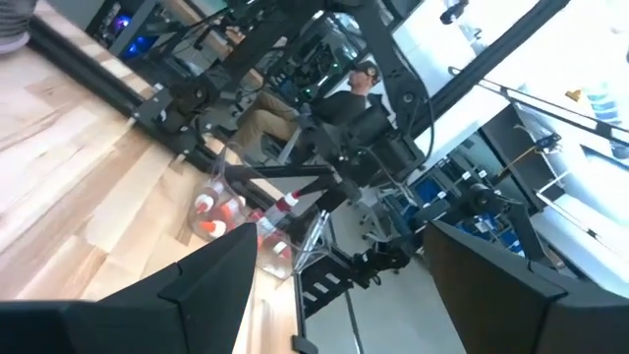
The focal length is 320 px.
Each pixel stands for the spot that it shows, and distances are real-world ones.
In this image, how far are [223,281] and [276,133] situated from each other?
2.286m

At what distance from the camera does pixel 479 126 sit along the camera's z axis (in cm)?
477.7

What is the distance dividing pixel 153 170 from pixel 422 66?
445.7 cm

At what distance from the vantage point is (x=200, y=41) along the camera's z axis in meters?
1.730

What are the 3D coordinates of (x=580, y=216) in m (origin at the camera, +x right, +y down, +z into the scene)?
(3.660, 0.504, 4.365)

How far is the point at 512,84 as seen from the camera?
353.6 cm

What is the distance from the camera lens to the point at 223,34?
1.768 metres

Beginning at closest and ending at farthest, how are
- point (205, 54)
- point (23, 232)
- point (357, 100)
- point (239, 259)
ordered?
1. point (239, 259)
2. point (23, 232)
3. point (205, 54)
4. point (357, 100)

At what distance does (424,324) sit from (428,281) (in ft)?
5.122

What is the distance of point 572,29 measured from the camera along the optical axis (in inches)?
115.72

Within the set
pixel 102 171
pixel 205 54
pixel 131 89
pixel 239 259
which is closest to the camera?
pixel 239 259

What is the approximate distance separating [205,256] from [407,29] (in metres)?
4.816

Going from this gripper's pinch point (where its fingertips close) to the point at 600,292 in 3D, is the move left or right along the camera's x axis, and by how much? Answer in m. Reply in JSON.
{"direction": "right", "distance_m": 0.044}

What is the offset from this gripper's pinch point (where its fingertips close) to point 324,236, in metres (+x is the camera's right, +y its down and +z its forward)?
(0.009, 0.108, 0.613)

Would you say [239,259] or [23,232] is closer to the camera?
[239,259]

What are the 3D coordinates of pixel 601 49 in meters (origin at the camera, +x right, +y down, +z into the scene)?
(2.439, -1.117, 2.694)

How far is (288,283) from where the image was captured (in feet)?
2.046

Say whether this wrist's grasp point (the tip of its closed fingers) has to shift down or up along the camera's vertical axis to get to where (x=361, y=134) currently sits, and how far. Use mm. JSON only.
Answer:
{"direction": "up", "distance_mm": 98}

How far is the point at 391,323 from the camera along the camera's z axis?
3134 millimetres

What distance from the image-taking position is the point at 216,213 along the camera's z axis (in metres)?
0.540

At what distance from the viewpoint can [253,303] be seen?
510 mm

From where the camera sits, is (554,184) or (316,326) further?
(554,184)

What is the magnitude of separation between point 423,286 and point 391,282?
1.227m

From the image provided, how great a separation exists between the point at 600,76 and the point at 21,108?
3730 mm

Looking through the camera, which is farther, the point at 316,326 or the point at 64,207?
the point at 316,326

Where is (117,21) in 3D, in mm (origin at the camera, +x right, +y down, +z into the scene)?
(-1340, -1072, 2120)

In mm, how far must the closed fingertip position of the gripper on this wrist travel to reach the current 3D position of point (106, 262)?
370
